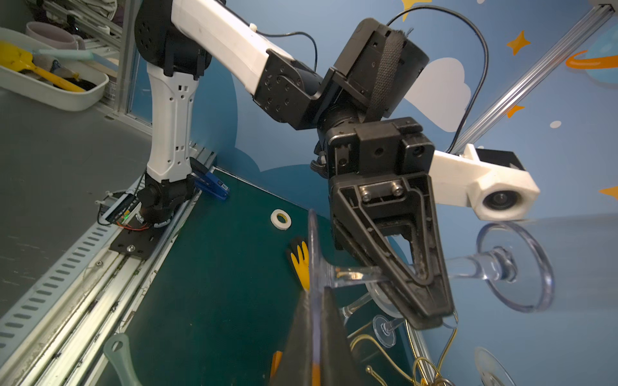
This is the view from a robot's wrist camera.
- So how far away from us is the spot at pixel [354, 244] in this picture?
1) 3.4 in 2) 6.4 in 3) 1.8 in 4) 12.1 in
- 2)
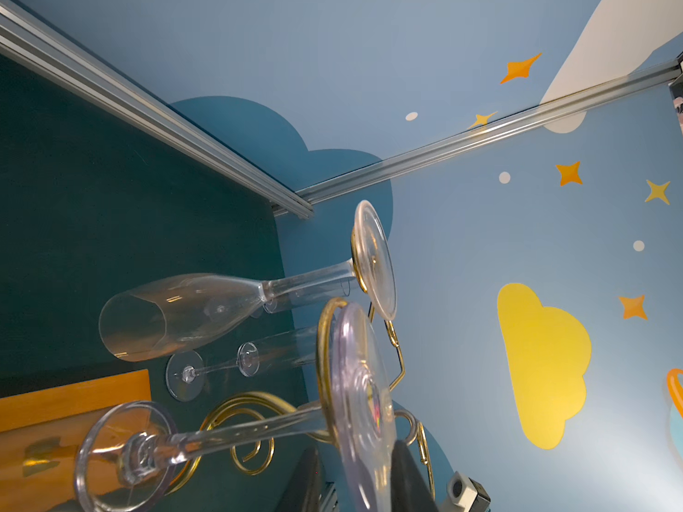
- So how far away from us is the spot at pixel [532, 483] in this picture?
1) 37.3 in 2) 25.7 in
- 2)
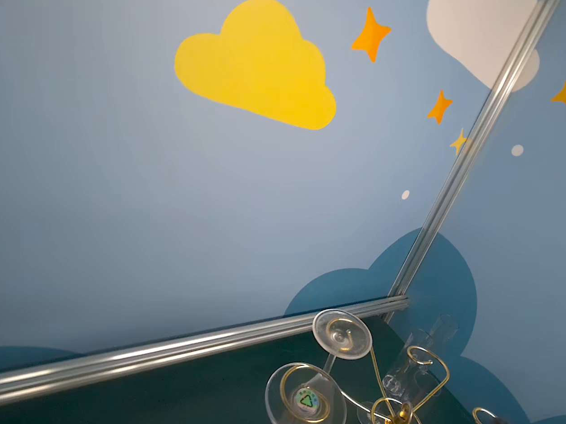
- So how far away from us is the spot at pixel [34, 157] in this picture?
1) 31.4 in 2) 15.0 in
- 2)
